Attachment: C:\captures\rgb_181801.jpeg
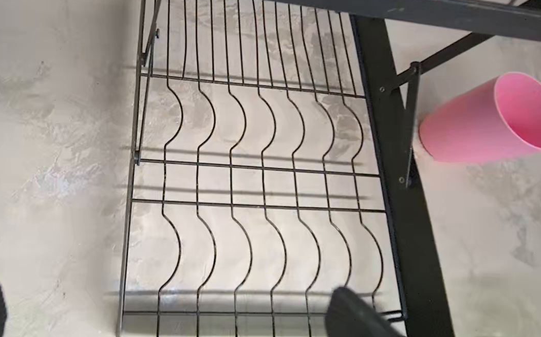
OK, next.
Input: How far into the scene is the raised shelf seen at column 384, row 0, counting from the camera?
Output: ~18.7 cm
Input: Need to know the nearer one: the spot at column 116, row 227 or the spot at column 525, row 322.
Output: The spot at column 116, row 227
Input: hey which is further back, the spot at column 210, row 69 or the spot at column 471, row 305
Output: The spot at column 471, row 305
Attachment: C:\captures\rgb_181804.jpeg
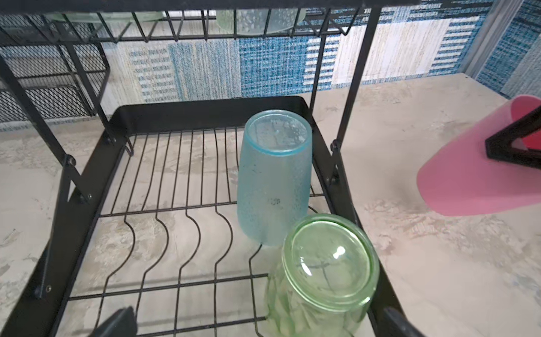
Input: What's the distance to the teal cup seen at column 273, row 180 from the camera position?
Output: ~21.1 cm
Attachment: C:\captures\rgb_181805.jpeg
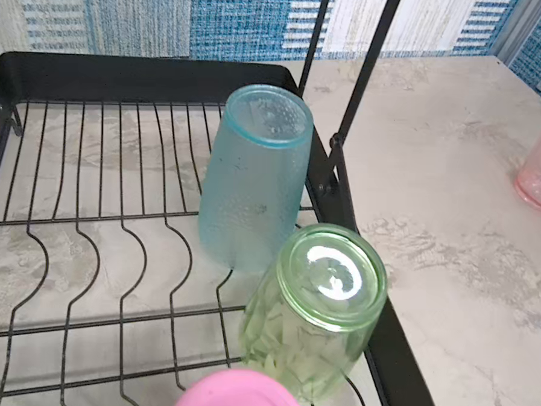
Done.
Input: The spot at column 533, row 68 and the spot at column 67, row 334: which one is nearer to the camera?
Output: The spot at column 67, row 334
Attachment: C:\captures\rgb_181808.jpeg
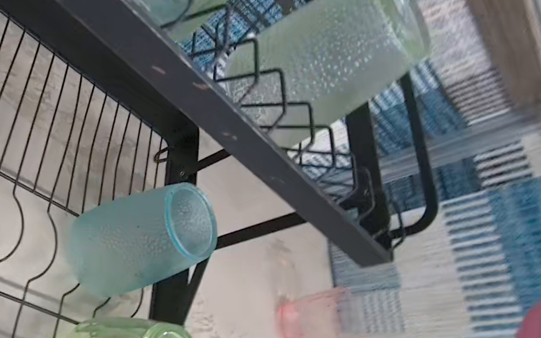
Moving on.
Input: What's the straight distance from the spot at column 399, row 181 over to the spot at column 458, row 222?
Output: ~12.2 cm
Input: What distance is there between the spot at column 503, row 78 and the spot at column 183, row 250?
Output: ~63.1 cm
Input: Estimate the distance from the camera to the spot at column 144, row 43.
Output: ~15.2 cm
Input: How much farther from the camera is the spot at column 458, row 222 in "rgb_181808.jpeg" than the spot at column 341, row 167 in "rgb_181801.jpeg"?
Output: 41.5 cm
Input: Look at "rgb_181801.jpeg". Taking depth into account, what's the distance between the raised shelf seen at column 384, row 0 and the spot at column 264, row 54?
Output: ~25.7 cm
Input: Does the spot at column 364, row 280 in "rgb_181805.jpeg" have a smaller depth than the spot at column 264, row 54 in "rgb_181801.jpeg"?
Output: Yep
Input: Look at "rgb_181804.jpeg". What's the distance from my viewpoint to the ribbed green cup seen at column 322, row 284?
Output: ~15.6 cm
